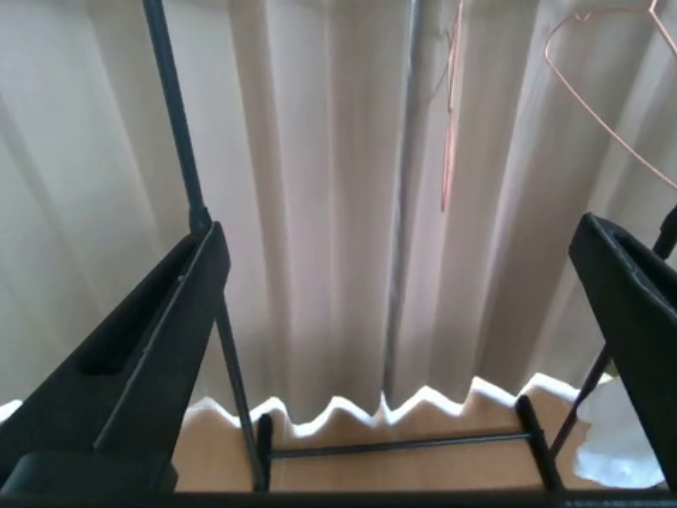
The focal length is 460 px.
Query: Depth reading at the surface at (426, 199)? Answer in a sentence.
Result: The z-distance from the camera to the surface at (426, 199) is 0.875 metres.
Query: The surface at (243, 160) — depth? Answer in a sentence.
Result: The camera's distance to the surface at (243, 160) comes out to 0.829 metres.
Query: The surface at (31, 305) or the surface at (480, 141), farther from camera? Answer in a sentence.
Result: Between the surface at (31, 305) and the surface at (480, 141), the one lying at greater depth is the surface at (31, 305).
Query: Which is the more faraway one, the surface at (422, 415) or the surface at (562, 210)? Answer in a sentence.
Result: Of the surface at (422, 415) and the surface at (562, 210), the one sitting further away is the surface at (422, 415).
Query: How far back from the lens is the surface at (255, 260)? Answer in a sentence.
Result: The surface at (255, 260) lies at roughly 0.985 metres from the camera.
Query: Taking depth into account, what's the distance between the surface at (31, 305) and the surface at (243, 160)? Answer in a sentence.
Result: The distance separating the surface at (31, 305) and the surface at (243, 160) is roughly 0.627 metres.
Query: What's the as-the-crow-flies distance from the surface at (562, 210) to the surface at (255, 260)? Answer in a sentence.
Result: Taking depth into account, the surface at (562, 210) and the surface at (255, 260) are 0.653 metres apart.
